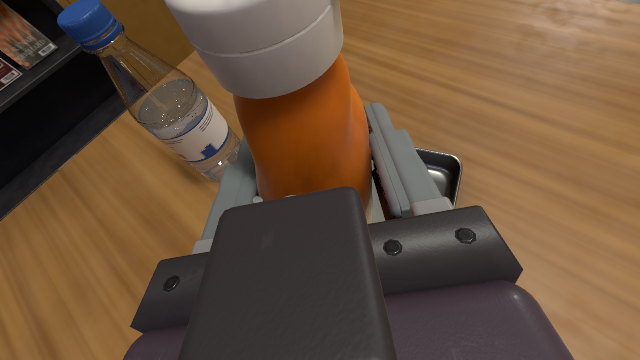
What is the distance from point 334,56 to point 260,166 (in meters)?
0.044

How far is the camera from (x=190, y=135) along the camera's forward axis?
25.7 centimetres

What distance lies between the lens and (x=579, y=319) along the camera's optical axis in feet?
0.696

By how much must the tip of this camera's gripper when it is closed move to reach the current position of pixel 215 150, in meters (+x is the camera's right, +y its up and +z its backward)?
(-0.110, 0.007, -0.131)

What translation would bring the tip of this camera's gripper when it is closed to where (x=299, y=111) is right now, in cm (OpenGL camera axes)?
(-0.4, -0.5, 7.8)

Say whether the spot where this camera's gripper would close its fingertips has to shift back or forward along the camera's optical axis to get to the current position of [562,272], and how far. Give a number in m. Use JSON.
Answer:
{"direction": "forward", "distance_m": 0.072}

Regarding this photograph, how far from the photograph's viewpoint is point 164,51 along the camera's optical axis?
141.3 cm

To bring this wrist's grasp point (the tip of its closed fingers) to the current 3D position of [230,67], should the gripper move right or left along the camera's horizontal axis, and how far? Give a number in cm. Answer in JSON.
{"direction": "left", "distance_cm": 1.9}

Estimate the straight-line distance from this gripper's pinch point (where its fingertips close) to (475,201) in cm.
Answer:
20.0

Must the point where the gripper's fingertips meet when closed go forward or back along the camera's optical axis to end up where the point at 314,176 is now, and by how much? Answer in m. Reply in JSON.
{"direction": "back", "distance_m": 0.066}

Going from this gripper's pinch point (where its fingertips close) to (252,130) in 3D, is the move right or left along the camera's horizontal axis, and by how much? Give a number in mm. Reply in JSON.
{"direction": "left", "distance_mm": 19}

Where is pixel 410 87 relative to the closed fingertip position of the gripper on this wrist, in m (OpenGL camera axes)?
(0.120, 0.096, -0.195)

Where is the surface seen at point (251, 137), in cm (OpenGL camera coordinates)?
(-2.2, 1.4, -8.8)

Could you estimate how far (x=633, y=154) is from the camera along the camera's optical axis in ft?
0.852

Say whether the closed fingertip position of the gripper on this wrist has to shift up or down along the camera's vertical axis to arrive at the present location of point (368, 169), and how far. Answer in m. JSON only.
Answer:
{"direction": "down", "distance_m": 0.020}

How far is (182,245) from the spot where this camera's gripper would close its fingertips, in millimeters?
243

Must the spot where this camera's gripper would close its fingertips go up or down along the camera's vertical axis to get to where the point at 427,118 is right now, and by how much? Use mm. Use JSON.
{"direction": "up", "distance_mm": 50}

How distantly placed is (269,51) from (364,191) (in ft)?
0.229

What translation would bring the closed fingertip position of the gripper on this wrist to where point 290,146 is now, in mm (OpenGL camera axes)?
(-7, -14, 72)

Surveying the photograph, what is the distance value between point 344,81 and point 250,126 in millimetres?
33
